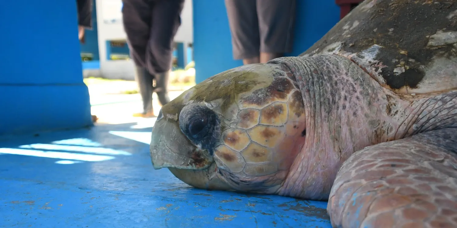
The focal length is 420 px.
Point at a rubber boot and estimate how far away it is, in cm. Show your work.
Position in the image: (145, 91)
Endpoints: (142, 67), (147, 117)
Apparent span = sqrt((147 - 142)**2 + (117 - 67)**2) = 50 px
Real span ~ 30.0 cm
Depth = focal length * real span / apparent span = 420 * 30.0 / 50 = 252.0 cm
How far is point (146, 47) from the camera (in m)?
2.400
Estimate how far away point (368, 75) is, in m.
0.829
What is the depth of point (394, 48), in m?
0.839
